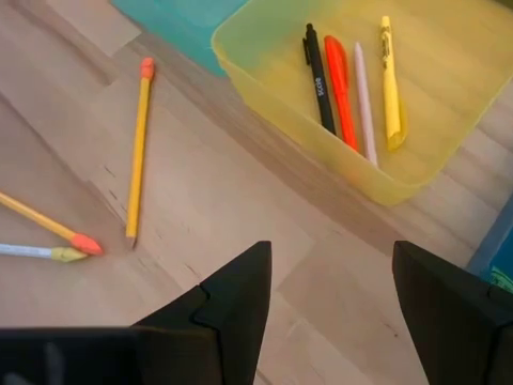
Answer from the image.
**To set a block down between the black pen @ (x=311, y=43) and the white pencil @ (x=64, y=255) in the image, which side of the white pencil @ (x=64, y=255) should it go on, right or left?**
right

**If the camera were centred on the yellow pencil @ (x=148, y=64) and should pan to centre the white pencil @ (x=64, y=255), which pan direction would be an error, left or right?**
right

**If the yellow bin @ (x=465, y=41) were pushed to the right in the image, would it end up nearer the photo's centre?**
no

